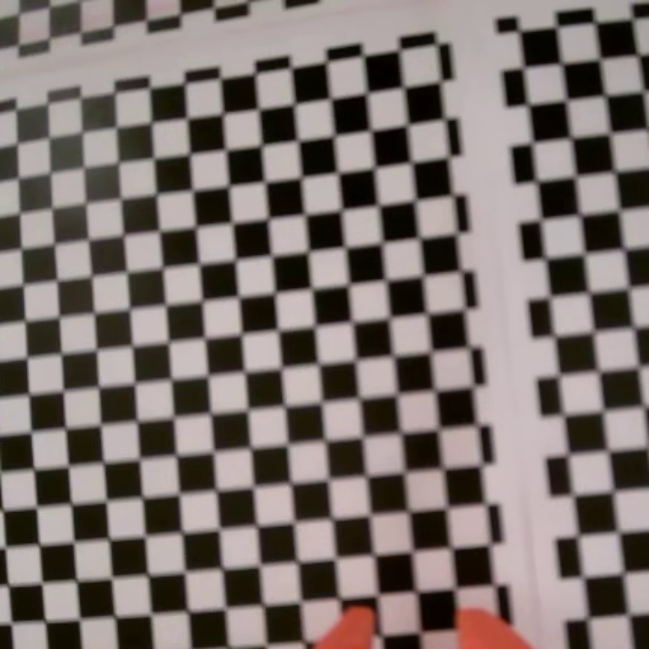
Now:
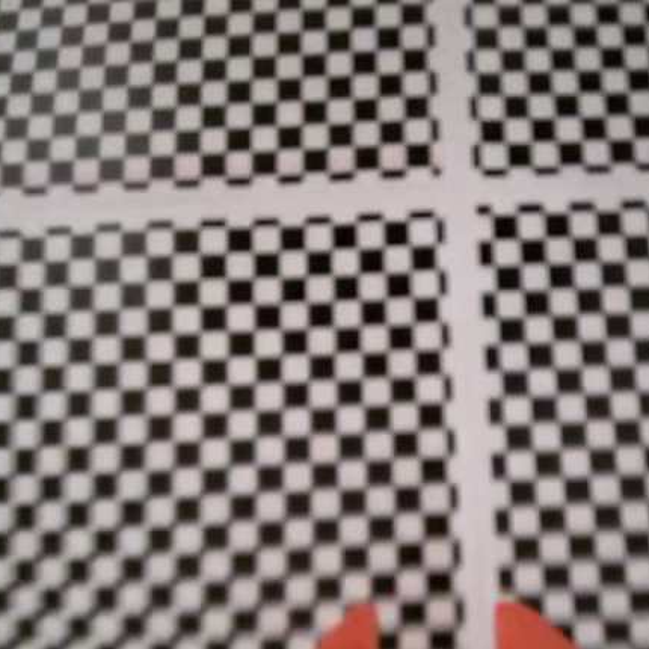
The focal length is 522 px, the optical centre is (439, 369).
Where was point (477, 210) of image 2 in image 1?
[500, 29]
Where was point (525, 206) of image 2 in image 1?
[564, 15]
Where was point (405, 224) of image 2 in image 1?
[393, 54]
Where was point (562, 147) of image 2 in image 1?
out of view
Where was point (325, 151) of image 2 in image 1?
out of view
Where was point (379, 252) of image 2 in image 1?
[359, 99]
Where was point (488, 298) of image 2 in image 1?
[520, 153]
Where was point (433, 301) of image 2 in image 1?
[442, 164]
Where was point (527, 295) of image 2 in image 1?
[578, 144]
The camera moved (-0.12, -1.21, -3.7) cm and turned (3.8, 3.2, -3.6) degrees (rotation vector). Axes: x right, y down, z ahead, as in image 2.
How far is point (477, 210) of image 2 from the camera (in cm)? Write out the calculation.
Same point in image 1: (500, 29)
Lens distortion: small
Without the rotation = (500, 29) rotated by (-3.8, -3.2, 3.6) degrees = (488, 81)
Disparity in y = 81 − 210 = -129 px
Pixels from centre = 81 − 369 = -288 px
Depth = (focal length × move down − pixels from centre × move ahead) ÷ disparity = (522 × (-1.21) − (-288) × (-3.7)) ÷ (-129) = (-631.62 − 1065.6) ÷ (-129) = -1697.22 ÷ (-129) = 13.2 cm
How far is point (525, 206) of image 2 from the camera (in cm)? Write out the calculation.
Same point in image 1: (564, 15)
Lens distortion: small
Without the rotation = (564, 15) rotated by (-3.8, -3.2, 3.6) degrees = (549, 74)
Disparity in y = 74 − 206 = -132 px
Pixels from centre = 74 − 369 = -295 px
Depth = (focal length × move down − pixels from centre × move ahead) ÷ disparity = (522 × (-1.21) − (-295) × (-3.7)) ÷ (-132) = (-631.62 − 1091.5) ÷ (-132) = -1723.12 ÷ (-132) = 13.1 cm
